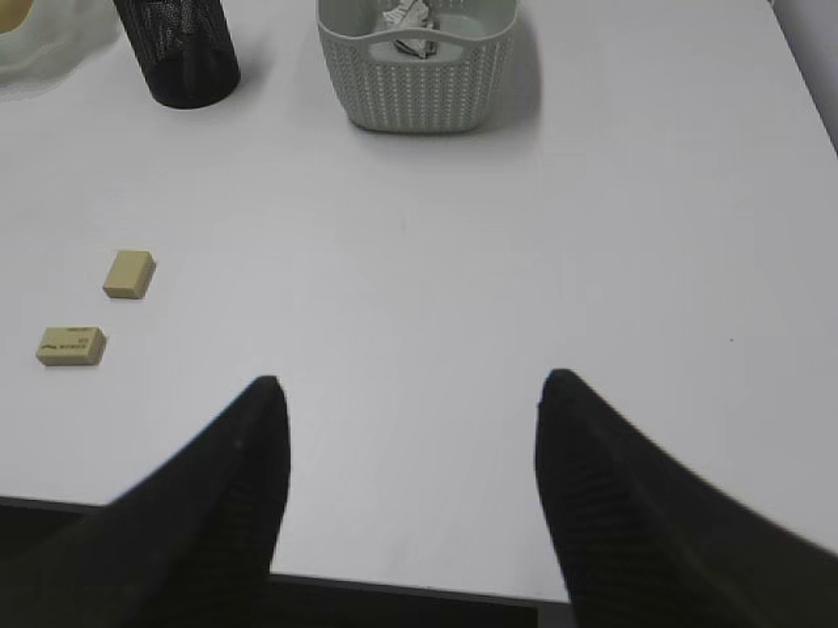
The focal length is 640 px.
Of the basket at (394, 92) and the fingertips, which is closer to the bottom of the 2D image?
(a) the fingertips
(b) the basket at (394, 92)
a
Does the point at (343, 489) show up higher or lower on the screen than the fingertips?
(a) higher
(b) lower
b
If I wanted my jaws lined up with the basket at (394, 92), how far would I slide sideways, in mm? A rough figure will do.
left: 8 millimeters
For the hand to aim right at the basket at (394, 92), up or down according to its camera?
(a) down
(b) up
b
